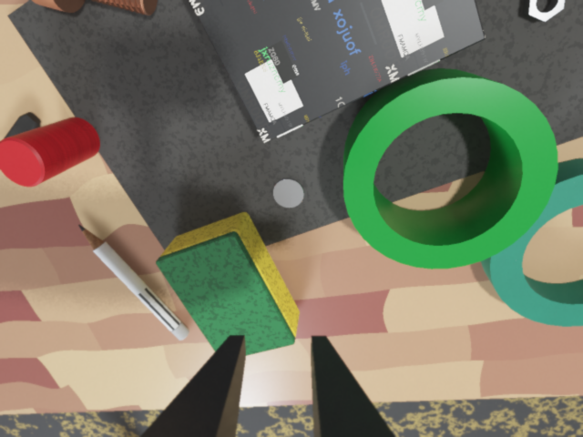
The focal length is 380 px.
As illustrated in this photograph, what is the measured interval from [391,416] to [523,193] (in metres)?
1.248

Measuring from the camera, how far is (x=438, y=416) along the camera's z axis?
1.210 meters

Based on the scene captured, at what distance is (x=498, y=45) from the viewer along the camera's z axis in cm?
21.2

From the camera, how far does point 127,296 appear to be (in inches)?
13.18

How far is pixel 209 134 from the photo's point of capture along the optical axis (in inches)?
10.11

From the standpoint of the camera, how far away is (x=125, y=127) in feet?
0.860

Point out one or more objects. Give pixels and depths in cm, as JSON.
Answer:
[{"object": "coin", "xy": [288, 193], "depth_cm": 26.7}, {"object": "cylinder", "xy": [47, 151], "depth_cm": 22.1}, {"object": "sponge", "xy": [231, 285], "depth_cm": 26.6}, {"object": "nut", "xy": [544, 15], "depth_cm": 19.7}, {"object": "marker", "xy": [136, 285], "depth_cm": 31.4}]

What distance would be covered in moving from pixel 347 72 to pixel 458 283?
0.600 feet

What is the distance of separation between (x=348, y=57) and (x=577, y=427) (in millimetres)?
1470

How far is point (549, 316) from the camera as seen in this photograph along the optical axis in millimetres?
262

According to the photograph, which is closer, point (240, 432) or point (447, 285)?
point (447, 285)

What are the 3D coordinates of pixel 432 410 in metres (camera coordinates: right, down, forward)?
(0.448, 0.610, 1.201)

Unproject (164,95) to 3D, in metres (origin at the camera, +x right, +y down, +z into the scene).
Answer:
(-0.084, -0.081, 0.249)

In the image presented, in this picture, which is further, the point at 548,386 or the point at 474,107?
the point at 548,386

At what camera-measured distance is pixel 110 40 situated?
23.7 centimetres

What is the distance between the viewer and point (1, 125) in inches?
10.84

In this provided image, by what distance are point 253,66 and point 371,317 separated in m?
0.214

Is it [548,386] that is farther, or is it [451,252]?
[548,386]
